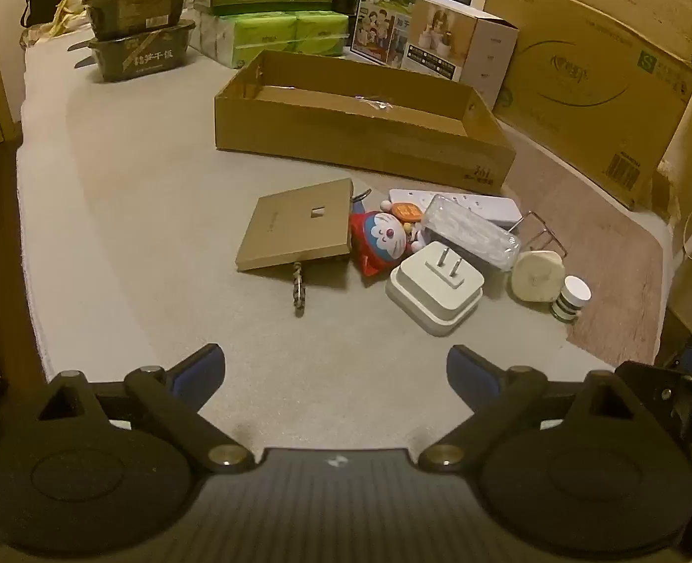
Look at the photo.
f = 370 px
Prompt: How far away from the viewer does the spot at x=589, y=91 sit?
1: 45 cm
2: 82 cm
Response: 1

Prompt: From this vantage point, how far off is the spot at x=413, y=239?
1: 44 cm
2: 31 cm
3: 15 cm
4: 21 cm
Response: 2

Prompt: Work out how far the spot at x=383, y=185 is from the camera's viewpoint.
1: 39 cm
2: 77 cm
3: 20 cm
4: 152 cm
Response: 1

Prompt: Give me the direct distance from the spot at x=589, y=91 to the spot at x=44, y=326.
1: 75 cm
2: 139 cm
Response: 1

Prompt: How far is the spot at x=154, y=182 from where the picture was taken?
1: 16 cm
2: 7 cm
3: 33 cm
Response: 3

